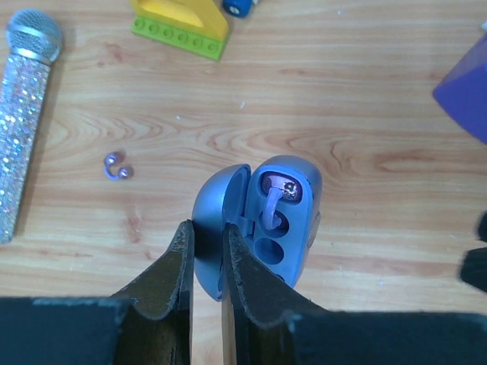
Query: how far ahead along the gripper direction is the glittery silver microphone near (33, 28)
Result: 9.9 in
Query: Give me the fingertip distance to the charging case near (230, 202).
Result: 0.8 in
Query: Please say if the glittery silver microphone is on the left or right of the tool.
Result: left
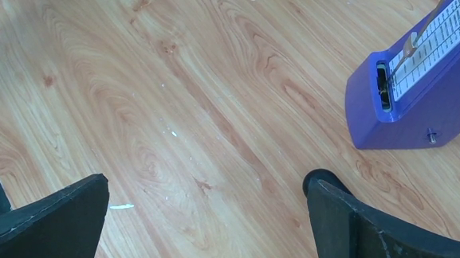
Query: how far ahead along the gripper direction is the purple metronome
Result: 5.5 in
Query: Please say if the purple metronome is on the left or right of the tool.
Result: right
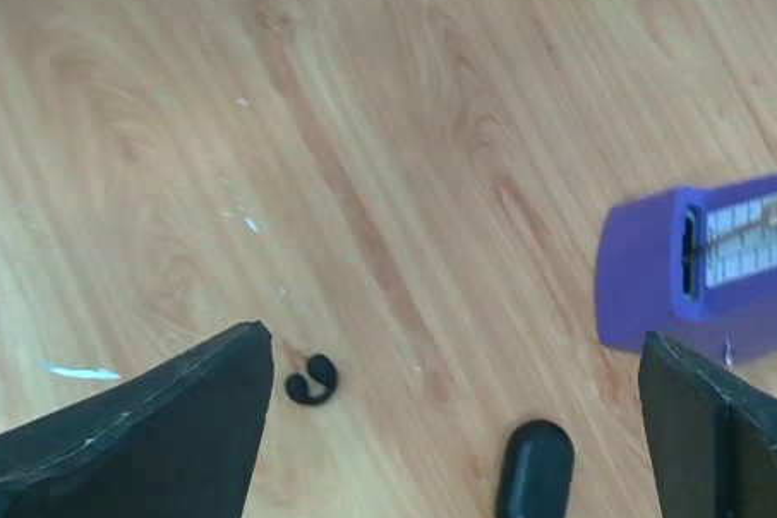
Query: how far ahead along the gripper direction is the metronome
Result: 6.3 in
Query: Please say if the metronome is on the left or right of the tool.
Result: right
